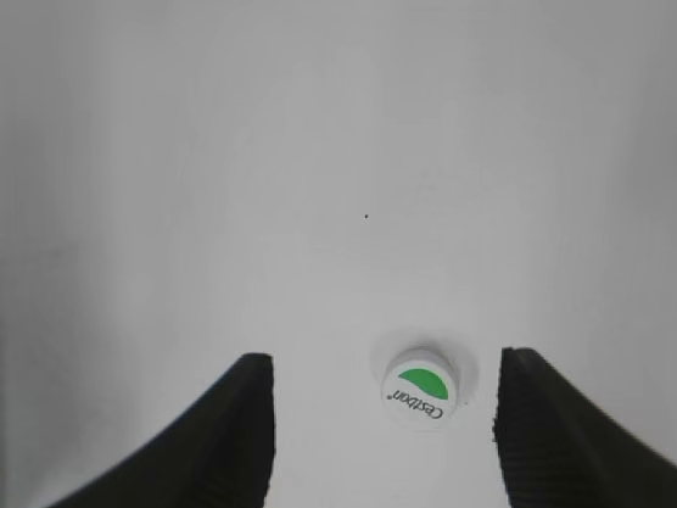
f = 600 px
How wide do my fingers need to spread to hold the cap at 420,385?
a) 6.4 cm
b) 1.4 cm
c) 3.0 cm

c

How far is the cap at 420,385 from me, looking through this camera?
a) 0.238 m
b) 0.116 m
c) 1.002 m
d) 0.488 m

a

